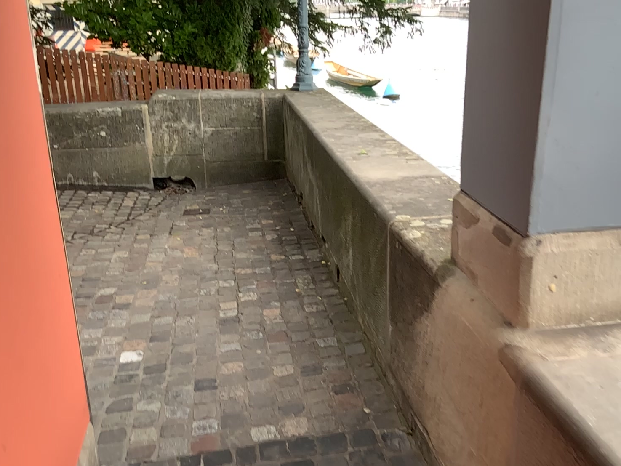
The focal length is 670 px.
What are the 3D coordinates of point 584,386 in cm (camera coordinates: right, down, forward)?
(53, 30, 129)

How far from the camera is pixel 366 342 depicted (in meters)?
2.92

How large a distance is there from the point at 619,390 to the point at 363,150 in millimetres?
2423

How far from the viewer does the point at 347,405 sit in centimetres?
249

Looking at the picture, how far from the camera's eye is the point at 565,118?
1400mm

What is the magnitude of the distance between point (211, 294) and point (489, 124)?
2.28 meters

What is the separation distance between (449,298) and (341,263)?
1.65m

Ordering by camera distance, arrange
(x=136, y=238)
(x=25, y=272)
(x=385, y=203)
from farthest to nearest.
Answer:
(x=136, y=238) → (x=385, y=203) → (x=25, y=272)

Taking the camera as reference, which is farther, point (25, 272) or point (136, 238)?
point (136, 238)

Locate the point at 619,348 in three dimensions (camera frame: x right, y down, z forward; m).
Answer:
(0.67, 0.25, 1.44)

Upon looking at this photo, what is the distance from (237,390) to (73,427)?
94 centimetres

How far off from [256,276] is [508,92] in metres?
2.52

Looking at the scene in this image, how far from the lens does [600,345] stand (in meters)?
1.46

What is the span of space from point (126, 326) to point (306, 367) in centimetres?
97

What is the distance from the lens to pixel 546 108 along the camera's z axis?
4.56ft

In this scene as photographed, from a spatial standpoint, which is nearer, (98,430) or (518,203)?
(518,203)

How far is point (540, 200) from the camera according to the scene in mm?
1455

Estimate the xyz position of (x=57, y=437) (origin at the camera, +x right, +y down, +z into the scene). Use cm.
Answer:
(-59, 48, 160)

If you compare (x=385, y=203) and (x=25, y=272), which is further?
(x=385, y=203)

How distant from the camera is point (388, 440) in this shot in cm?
228

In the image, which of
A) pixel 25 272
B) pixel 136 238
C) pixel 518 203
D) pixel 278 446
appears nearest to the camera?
pixel 25 272

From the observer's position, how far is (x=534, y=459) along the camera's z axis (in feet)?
4.40

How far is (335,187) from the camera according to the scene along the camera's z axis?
355 cm
